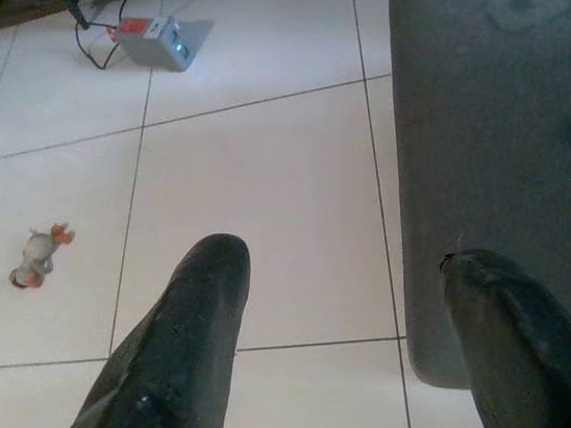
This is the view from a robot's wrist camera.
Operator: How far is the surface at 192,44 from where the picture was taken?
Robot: 1201mm
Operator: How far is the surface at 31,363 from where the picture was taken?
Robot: 929mm
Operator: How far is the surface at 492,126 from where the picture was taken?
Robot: 415mm
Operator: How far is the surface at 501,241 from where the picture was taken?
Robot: 374mm
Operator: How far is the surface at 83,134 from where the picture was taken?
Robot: 1181mm
